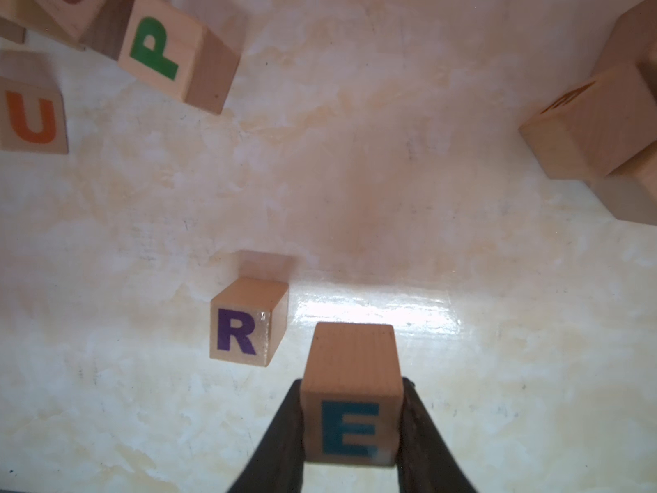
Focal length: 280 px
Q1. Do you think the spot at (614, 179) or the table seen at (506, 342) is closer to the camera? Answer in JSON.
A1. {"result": "spot at (614, 179)"}

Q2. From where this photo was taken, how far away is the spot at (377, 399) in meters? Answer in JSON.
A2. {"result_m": 0.077}

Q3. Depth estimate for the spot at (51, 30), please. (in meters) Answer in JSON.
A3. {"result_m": 0.123}

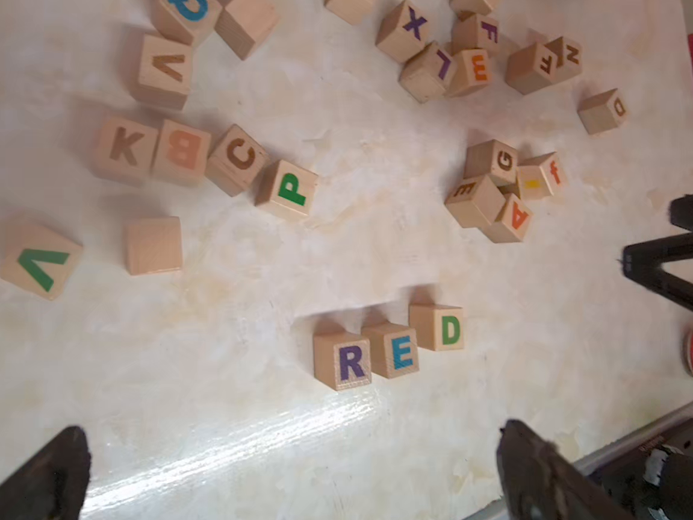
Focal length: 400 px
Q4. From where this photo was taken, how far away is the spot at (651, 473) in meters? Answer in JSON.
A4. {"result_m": 0.485}

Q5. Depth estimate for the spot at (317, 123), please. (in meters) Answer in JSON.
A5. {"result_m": 0.304}

